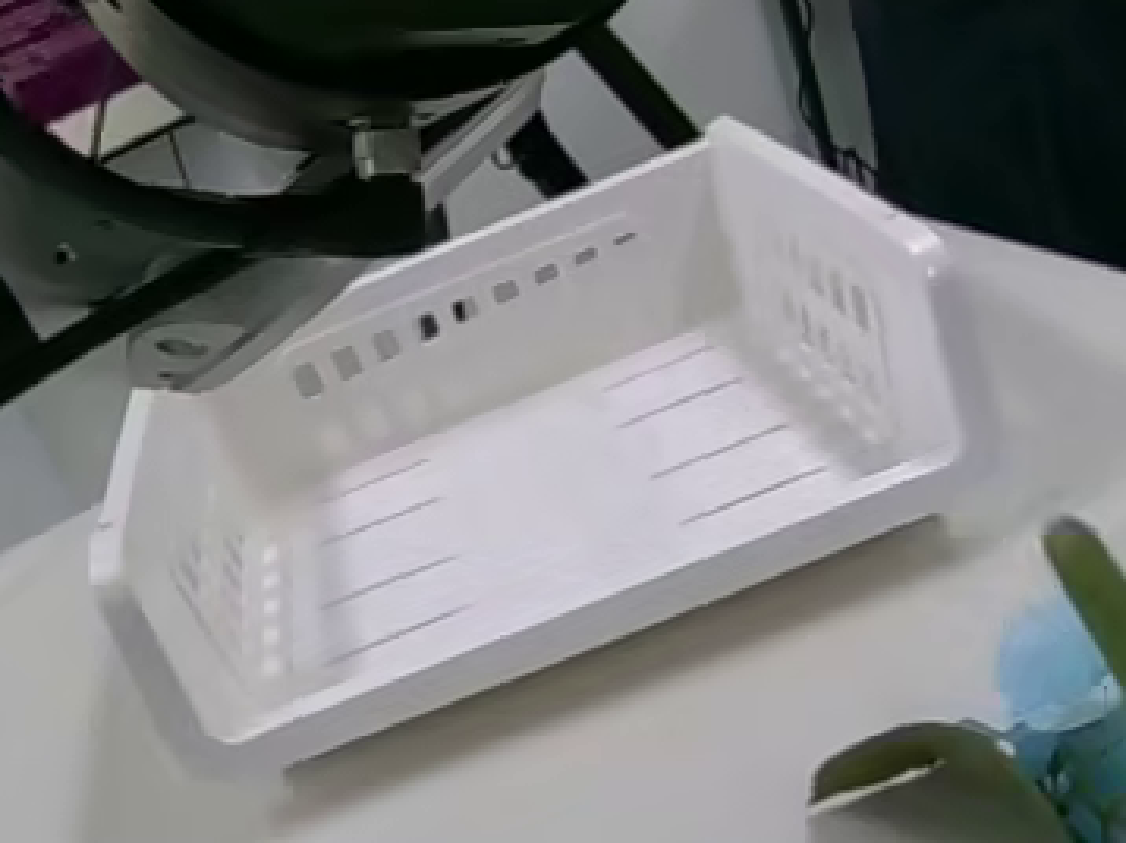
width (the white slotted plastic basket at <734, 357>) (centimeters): 36
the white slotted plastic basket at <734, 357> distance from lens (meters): 0.69
